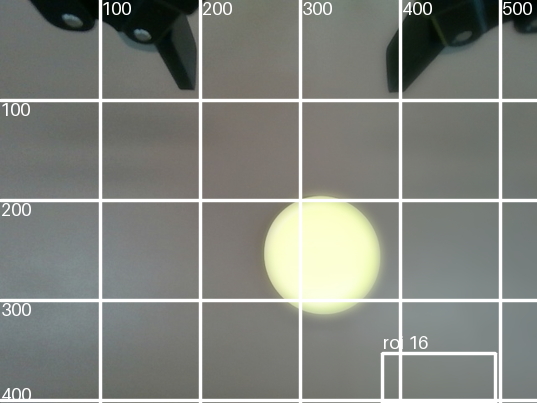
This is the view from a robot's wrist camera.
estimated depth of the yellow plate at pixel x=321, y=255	52.6 centimetres
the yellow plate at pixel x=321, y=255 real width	18.7 centimetres
